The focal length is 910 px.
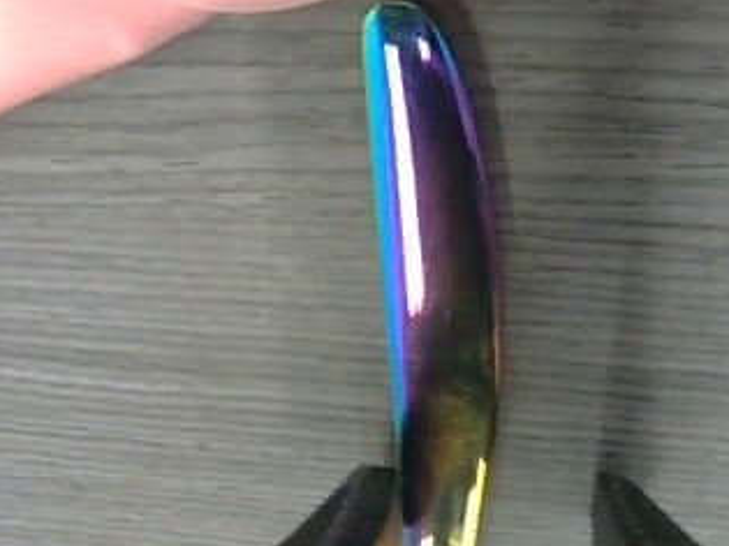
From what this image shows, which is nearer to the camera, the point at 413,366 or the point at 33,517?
the point at 413,366

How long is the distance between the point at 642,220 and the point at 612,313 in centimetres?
1.5

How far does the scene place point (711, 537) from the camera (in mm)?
141

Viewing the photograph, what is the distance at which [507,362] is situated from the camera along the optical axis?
140mm

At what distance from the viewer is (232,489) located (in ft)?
0.539

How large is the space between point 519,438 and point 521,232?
0.035 m

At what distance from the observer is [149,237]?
15.0 cm

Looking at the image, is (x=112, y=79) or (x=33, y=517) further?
(x=33, y=517)

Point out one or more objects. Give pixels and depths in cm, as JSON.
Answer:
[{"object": "knife", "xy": [433, 362], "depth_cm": 13.7}]

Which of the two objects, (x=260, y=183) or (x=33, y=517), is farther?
(x=33, y=517)

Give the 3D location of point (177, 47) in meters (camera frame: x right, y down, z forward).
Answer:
(-0.025, -0.031, 0.137)

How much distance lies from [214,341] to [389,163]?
0.046 metres

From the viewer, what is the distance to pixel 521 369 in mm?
140

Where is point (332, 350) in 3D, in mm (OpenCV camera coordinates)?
(-5, 13, 148)

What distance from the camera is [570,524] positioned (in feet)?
0.485

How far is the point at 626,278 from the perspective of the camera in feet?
0.427

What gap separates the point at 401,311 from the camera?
0.446ft

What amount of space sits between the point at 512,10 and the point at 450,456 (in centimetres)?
6.7
